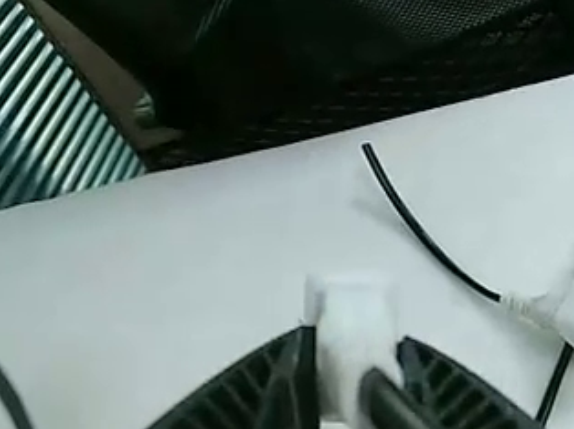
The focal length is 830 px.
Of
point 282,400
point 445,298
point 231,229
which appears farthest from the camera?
point 231,229

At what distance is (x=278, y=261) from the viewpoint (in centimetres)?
43.9

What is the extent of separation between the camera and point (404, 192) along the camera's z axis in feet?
1.430

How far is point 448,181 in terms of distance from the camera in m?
0.425

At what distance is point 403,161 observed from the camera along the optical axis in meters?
0.454

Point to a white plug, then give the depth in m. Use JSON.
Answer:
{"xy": [350, 325], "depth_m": 0.129}

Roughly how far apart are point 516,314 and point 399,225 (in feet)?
0.309

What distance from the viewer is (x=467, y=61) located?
680 mm

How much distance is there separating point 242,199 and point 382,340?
1.220ft

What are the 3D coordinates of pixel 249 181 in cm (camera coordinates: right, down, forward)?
(-2.2, -2.0, 50.5)

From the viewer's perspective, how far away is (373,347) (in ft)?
0.414

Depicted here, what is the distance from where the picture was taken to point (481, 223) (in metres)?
0.392

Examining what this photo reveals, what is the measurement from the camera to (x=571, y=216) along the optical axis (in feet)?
1.212

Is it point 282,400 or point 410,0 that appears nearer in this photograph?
point 282,400

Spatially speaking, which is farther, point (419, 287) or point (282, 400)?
point (419, 287)

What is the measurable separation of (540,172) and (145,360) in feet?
0.724

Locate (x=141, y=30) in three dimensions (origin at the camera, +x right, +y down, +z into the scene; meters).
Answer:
(-0.121, -0.155, 0.717)

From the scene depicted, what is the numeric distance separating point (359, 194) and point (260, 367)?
13.05 inches
